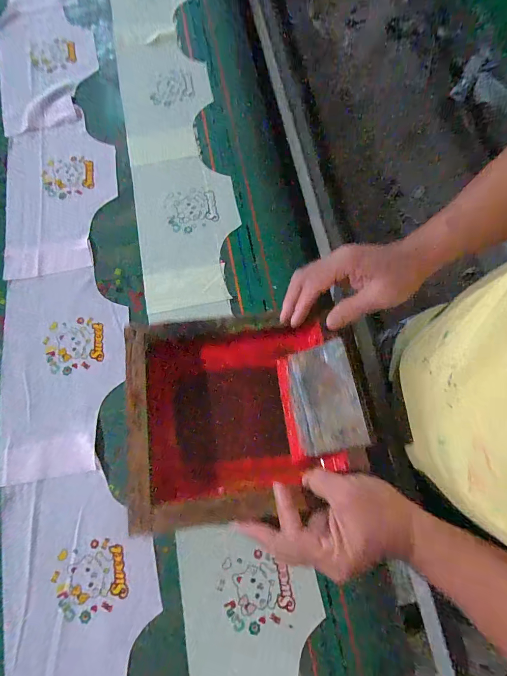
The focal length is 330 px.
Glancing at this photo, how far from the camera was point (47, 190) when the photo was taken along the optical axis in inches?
20.74

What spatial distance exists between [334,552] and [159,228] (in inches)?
18.22

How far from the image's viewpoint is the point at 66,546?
386 millimetres

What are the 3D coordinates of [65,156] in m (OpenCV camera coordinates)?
(-0.305, -0.296, 0.540)

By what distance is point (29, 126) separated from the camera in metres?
0.560

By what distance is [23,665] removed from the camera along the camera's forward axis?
1.171ft

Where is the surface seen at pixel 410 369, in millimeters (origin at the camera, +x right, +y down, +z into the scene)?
(174, 35, 368)

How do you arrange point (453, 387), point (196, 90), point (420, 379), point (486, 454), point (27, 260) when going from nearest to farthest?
point (486, 454) → point (453, 387) → point (420, 379) → point (27, 260) → point (196, 90)

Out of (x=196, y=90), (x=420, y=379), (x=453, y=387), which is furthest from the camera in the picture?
(x=196, y=90)

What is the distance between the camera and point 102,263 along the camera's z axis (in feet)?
1.599

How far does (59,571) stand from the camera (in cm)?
37.9

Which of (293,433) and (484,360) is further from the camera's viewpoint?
(293,433)

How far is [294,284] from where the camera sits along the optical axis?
0.385 m

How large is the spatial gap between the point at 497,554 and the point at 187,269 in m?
0.476

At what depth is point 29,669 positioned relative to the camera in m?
0.356

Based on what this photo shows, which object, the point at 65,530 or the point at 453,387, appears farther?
the point at 65,530

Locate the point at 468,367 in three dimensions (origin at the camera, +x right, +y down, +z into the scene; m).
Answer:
(0.193, 0.026, 0.299)

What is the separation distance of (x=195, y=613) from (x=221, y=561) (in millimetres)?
56

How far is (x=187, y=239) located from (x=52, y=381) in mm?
270

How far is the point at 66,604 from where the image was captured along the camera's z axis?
0.369m

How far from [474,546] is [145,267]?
502mm

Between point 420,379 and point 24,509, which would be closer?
point 420,379

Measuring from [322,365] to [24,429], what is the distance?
14.98 inches
